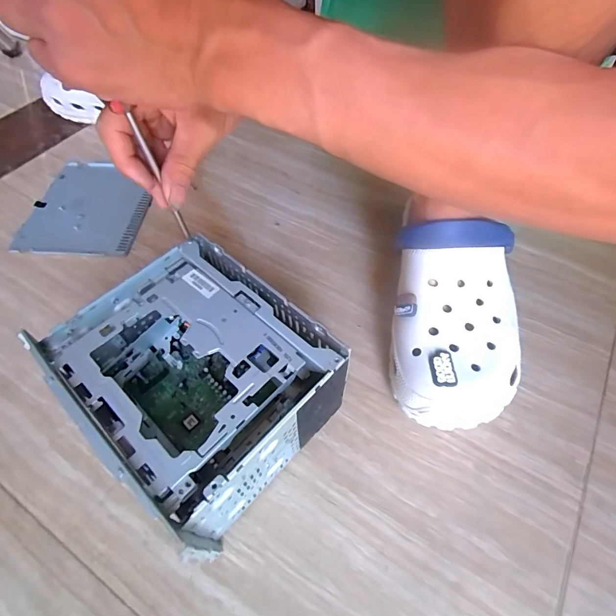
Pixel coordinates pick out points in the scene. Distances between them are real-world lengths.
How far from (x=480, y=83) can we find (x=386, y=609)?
33.0 centimetres

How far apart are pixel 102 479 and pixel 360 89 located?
0.357m

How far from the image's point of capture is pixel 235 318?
0.296 m

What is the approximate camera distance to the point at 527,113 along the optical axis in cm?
15.5

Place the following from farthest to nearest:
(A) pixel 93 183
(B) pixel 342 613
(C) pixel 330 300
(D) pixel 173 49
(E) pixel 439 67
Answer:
(A) pixel 93 183
(C) pixel 330 300
(B) pixel 342 613
(D) pixel 173 49
(E) pixel 439 67

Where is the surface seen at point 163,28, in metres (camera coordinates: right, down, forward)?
(-0.069, -0.133, 0.182)

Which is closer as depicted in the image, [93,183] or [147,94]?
[147,94]

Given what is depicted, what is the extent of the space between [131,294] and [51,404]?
0.144m

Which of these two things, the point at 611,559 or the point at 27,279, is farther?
the point at 27,279

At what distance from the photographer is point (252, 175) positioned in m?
0.547

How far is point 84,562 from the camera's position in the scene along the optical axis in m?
0.291

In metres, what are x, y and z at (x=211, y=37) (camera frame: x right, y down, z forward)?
(-0.047, -0.131, 0.185)

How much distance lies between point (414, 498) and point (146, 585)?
8.43 inches

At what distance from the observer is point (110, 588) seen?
0.928 ft

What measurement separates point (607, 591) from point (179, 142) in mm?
447

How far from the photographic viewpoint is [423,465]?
0.328 m

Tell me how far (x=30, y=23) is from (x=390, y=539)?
379 mm

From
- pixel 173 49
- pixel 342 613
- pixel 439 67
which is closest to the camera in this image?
pixel 439 67

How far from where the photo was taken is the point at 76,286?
448 mm

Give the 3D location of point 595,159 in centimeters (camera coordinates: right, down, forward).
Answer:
(11.2, -5.8, 15.0)

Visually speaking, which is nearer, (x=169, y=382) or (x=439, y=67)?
(x=439, y=67)

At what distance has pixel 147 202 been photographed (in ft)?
1.715

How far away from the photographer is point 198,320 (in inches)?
11.56
